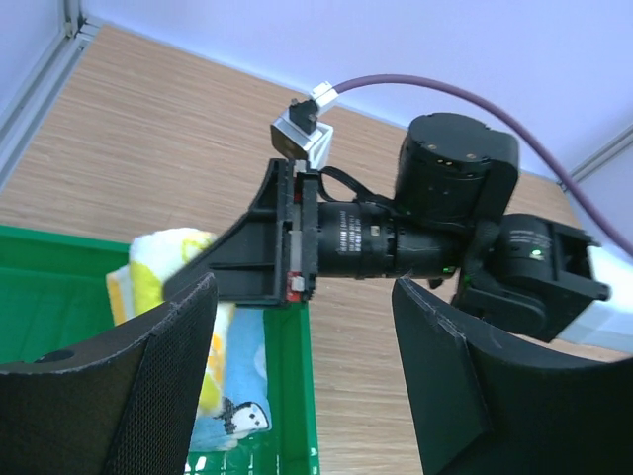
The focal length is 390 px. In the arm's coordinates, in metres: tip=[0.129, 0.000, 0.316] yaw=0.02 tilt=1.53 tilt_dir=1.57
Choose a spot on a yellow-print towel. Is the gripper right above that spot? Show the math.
Yellow-print towel: at (159, 254)
Going straight down, the gripper lands at: (228, 390)
Offset right in the picture ~ -0.062 m
Offset up in the picture ~ 0.072 m
Picture right, in the arm's axes = (cos(yaw), sin(yaw)) = (cos(0.02), sin(0.02)) = (1.000, 0.020)
Picture up, in the arm's axes = (-sin(yaw), cos(yaw)) = (-0.020, 1.000)
Move = offset right * picture right + offset up * picture up = -0.062 * (1.000, 0.020) + 0.072 * (-0.020, 1.000) = (-0.063, 0.071) m
Goal = tip + move = (0.129, 0.000) + (-0.063, 0.071) = (0.066, 0.071) m
Length of the move = sqrt((-0.063)**2 + 0.071**2) = 0.095 m
Lined up (within 0.02 m)? 0.095 >= 0.02, so no
